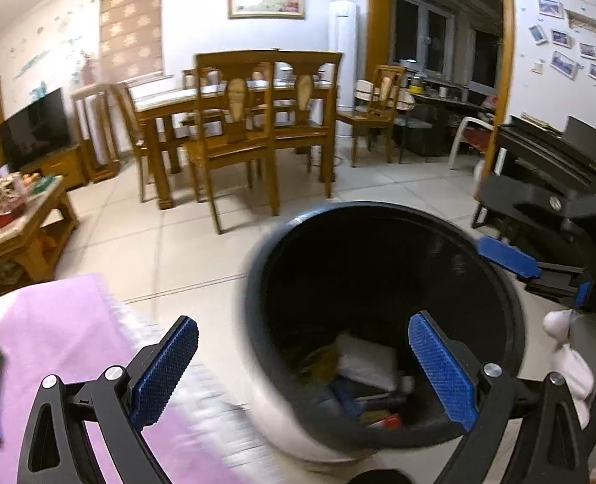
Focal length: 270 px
- point (156, 387)-to-point (410, 55) depth gap (metres): 3.09
- point (175, 202)-to-point (83, 191) depth gap (metres): 0.30
- point (179, 430)-to-point (111, 177) depth gap (metres): 2.23
- point (320, 387) z distance from camera (metres): 0.34
- range point (83, 191) to point (156, 387) (metres): 3.11
- true distance point (410, 55) to point (179, 430) (metres): 4.69
